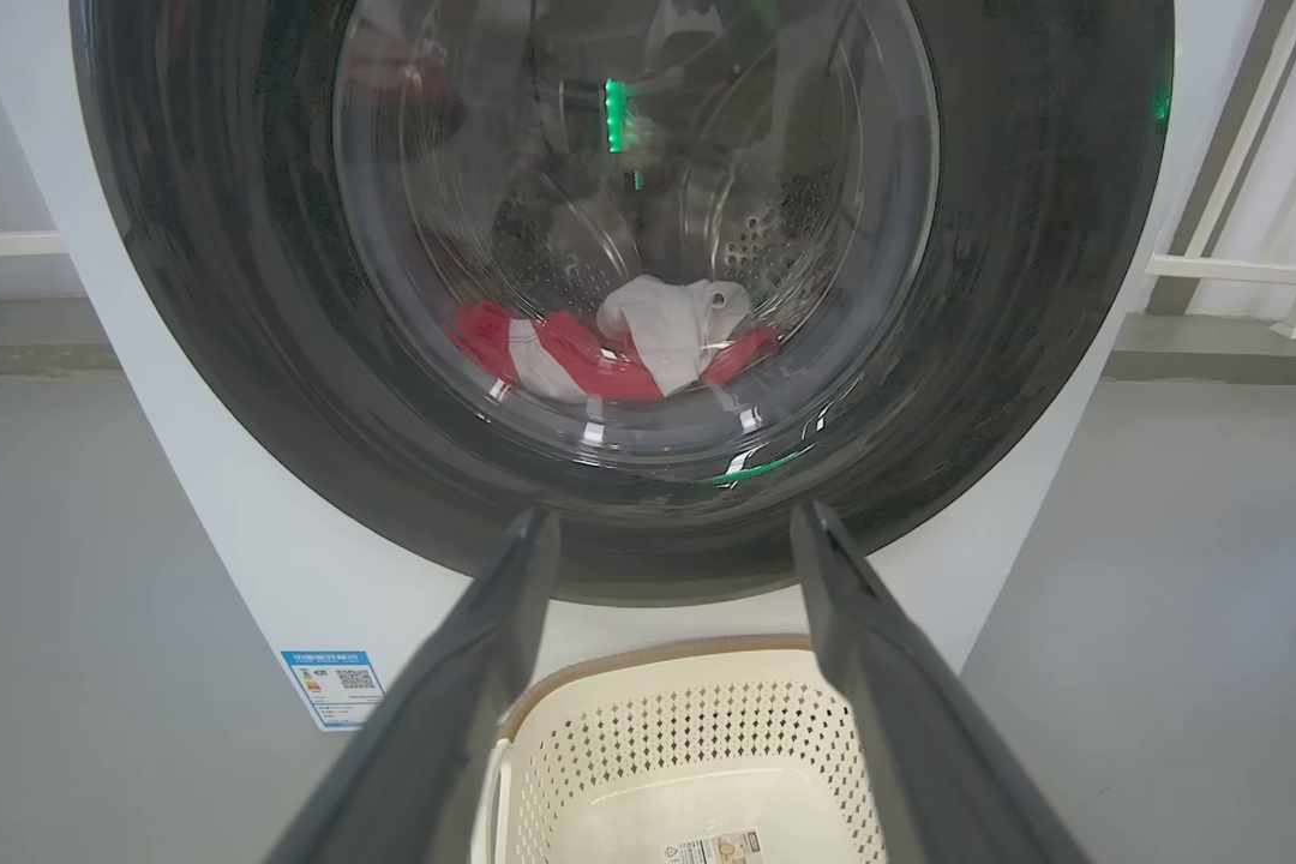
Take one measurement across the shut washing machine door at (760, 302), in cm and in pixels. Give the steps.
Physical size ≈ 45.5 cm
Edge pixels: (154, 302), (1111, 302)
Size in pixels = 1111 − 154 = 957 px
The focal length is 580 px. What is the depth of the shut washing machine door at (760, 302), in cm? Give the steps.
Distance = focal length × physical size ÷ size in pixels = 580 × 45.5 ÷ 957 = 27.6 cm
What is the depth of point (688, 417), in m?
0.39
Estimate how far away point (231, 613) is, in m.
0.60
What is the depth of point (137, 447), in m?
0.81
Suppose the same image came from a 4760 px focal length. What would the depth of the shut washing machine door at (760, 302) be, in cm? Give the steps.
Distance = focal length × physical size ÷ size in pixels = 4760 × 45.5 ÷ 957 = 226.3 cm
